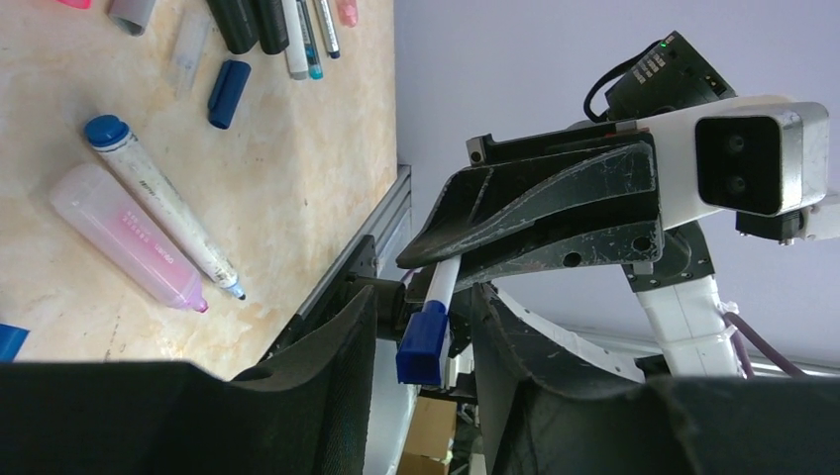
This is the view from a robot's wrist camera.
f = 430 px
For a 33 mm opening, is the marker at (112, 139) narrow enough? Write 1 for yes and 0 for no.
1
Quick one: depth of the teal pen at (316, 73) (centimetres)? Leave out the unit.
34.2
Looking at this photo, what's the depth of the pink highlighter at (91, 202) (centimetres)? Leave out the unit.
16.2
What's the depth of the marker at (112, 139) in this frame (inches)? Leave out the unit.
6.6
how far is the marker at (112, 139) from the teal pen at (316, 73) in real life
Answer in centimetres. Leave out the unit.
20.1
